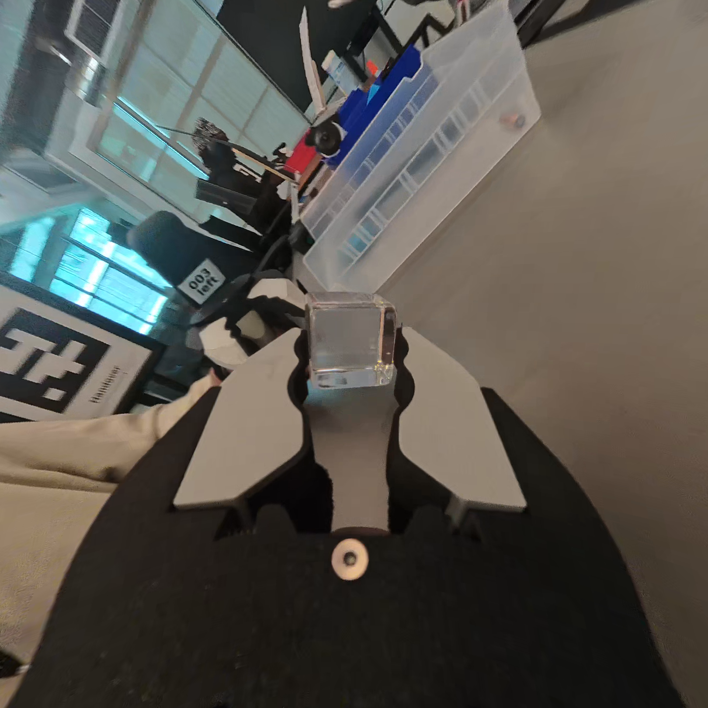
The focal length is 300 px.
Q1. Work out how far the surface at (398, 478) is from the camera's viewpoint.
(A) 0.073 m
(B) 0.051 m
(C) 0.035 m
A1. (A) 0.073 m

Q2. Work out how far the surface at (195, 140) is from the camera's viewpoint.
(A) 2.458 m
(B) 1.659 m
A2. (B) 1.659 m

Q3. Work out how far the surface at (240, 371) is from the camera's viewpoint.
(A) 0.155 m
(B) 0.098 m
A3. (B) 0.098 m

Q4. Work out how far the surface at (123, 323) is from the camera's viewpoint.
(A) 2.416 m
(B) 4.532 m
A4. (B) 4.532 m

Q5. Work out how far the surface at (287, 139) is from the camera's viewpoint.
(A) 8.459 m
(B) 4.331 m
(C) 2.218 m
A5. (B) 4.331 m

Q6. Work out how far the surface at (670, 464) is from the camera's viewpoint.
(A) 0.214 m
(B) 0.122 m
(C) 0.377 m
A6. (B) 0.122 m

